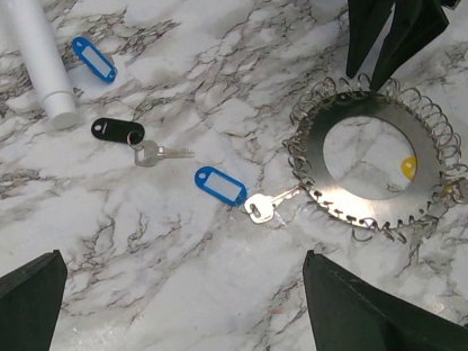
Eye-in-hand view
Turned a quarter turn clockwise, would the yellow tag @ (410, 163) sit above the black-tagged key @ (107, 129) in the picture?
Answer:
no
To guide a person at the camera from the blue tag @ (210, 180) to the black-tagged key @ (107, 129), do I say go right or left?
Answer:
left
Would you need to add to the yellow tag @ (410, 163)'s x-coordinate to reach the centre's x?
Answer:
no
